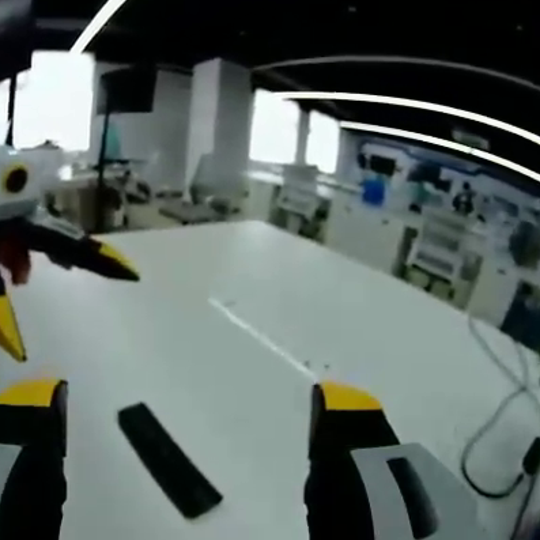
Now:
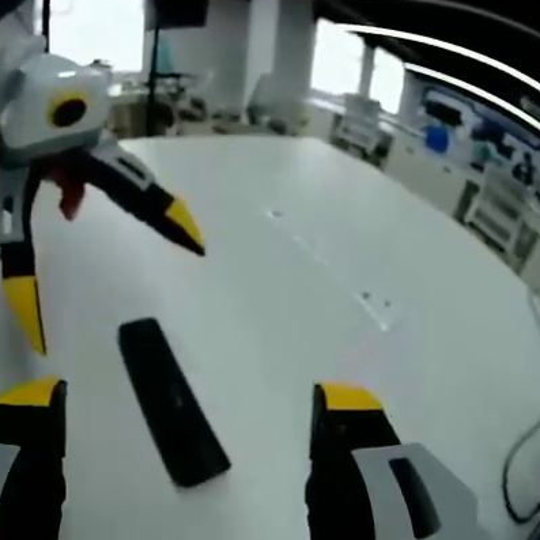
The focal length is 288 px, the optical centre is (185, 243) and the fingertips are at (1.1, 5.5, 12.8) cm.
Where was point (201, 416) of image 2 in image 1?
[191, 466]
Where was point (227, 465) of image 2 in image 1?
[220, 498]
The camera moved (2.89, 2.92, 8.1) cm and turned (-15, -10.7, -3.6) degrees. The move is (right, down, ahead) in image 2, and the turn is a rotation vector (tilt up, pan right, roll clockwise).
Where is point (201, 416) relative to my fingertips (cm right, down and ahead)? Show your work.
In image 1: (191, 466)
Lens distortion: too large to triangulate
Estimated depth ≈ 18.3 cm
Right of the camera ≈ 1.1 cm
Down from the camera ≈ 12.6 cm
Offset = (right, down, depth) - fingertips = (1.1, 12.6, 18.3) - (1.1, 5.5, 12.8) = (0.0, 7.1, 5.5) cm
Would the fingertips close on that exact spot? no
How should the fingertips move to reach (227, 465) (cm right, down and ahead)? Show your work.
In image 1: (220, 498)
Lens distortion: too large to triangulate
Estimated depth ≈ 15.0 cm
Right of the camera ≈ 2.8 cm
Down from the camera ≈ 15.0 cm
Offset = (right, down, depth) - fingertips = (2.8, 15.0, 15.0) - (1.1, 5.5, 12.8) = (1.7, 9.5, 2.2) cm
Would the fingertips close on that exact spot? no
